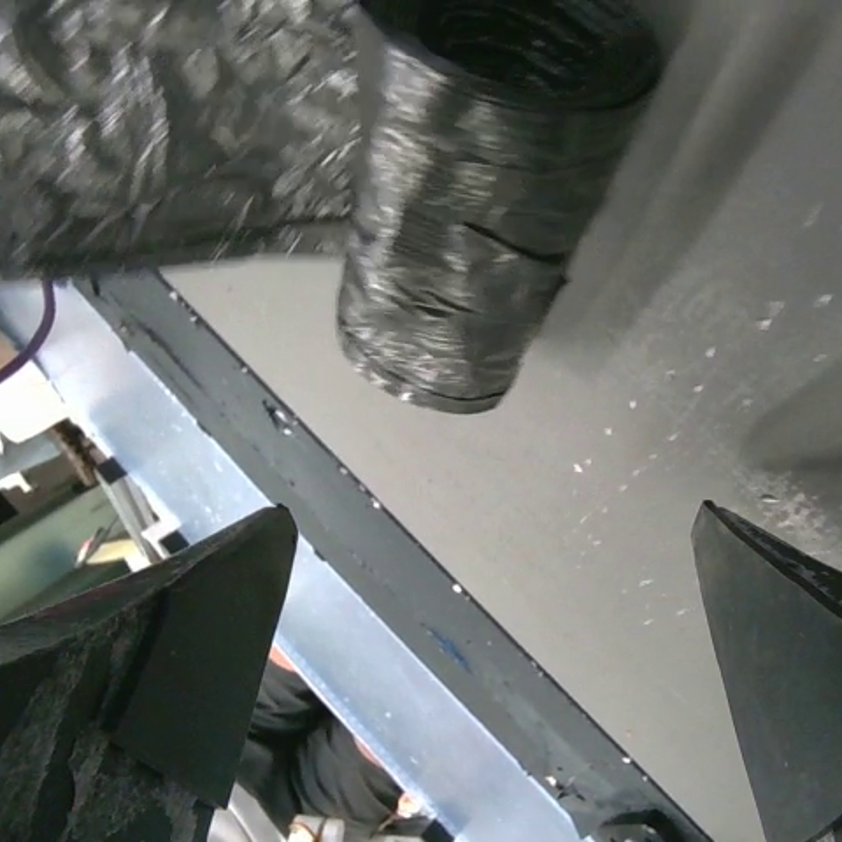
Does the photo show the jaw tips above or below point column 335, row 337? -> Below
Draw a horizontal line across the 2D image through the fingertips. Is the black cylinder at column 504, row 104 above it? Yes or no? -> Yes
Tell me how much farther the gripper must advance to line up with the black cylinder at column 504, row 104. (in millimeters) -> 13 mm
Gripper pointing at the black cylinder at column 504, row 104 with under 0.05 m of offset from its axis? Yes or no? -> No
